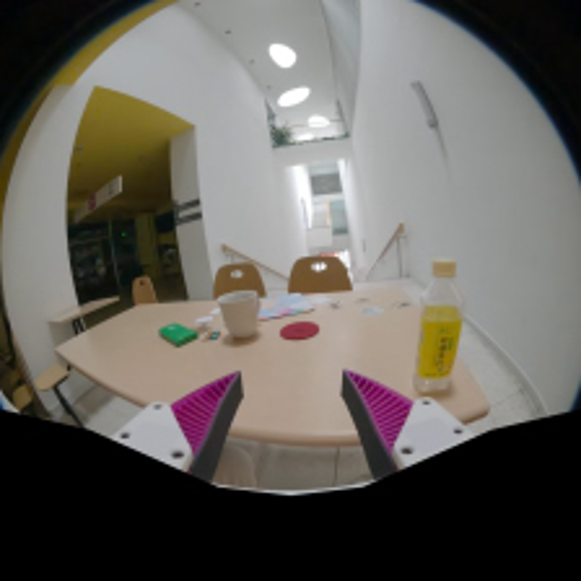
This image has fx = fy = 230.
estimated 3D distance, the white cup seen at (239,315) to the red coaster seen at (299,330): 14 cm
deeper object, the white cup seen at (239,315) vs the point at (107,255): The point at (107,255)
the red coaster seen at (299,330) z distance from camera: 50 cm
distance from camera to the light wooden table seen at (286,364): 38 cm
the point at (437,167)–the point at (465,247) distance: 94 cm
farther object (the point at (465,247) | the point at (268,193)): The point at (268,193)
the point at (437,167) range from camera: 181 cm
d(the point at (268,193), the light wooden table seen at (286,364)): 589 cm
